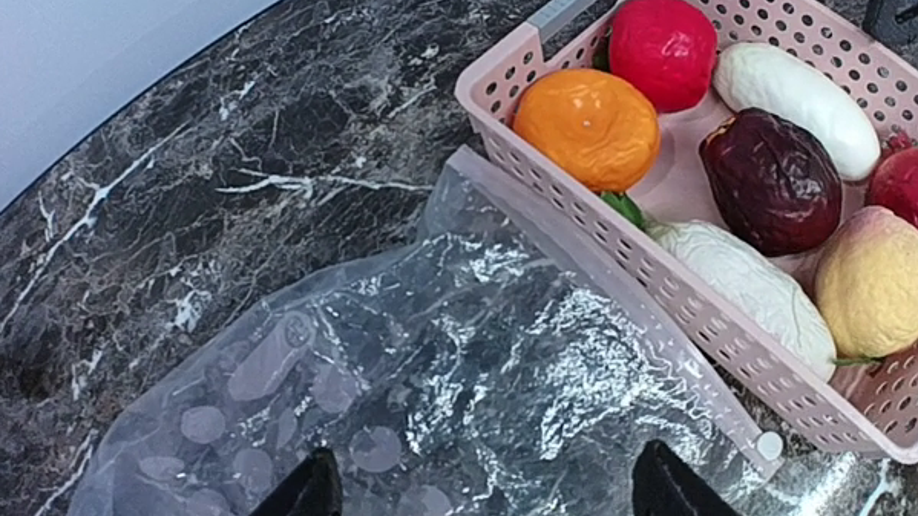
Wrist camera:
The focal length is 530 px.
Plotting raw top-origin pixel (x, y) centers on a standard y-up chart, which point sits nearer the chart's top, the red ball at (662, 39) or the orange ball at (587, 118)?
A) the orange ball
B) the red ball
A
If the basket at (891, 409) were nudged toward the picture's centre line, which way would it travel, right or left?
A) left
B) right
A
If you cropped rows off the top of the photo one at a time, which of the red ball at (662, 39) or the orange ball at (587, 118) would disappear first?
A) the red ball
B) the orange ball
A
